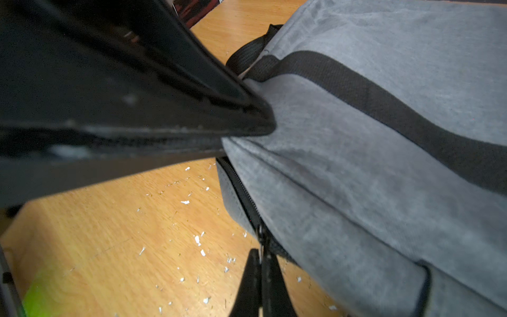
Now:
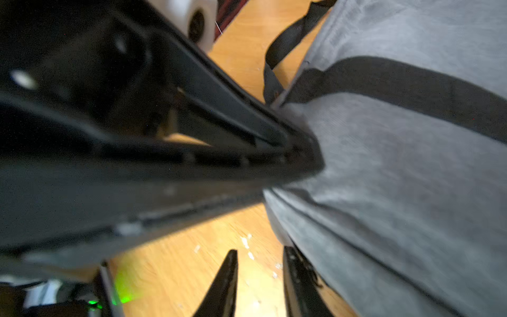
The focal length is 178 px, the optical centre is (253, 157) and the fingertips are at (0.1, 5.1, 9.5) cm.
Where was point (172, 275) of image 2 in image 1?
[107, 283]
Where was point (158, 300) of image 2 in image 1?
[86, 313]
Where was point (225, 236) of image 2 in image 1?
[176, 235]
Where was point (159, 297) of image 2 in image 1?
[88, 310]
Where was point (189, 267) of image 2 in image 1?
[130, 272]
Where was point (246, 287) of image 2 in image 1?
[196, 285]
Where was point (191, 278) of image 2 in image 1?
[132, 283]
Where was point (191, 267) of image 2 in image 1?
[133, 272]
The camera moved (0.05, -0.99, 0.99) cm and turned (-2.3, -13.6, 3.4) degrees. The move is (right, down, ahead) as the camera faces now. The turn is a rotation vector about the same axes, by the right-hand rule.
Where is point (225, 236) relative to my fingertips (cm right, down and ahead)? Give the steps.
Same point in image 1: (176, 235)
Lens distortion: small, but non-square pixels can throw off triangulation
Depth ≈ 22.1 cm
Right of the camera ≈ -3.5 cm
Down from the camera ≈ 9.1 cm
From the fingertips = (right, down, depth) - fingertips = (-3.5, 9.1, 22.1) - (0.1, 5.1, 9.5) = (-3.6, 4.0, 12.6) cm
Would the fingertips close on that exact spot? no
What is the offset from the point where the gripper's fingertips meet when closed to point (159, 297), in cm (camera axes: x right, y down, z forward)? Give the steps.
Same point in image 1: (88, 310)
Lens distortion: small
Corrected for the turn = (88, 310) rotated by (2.3, 13.6, -3.4) degrees = (164, 283)
Shift in y = 283 - 297 = -14 px
Pixels from centre = 283 - 157 = 126 px
Depth = (focal length × move down - pixels from centre × move ahead) / shift = (178 × (-0.99) - 126 × 0.99) / (-14) = (-176.22 - 124.74) / (-14) = -300.96 / (-14) = 21.5 cm
Right of the camera ≈ -11.4 cm
Down from the camera ≈ 15.8 cm
From the fingertips = (right, down, depth) - fingertips = (-11.4, 15.8, 21.5) - (0.1, 5.1, 9.5) = (-11.5, 10.7, 12.0) cm
Would the fingertips close on that exact spot? no
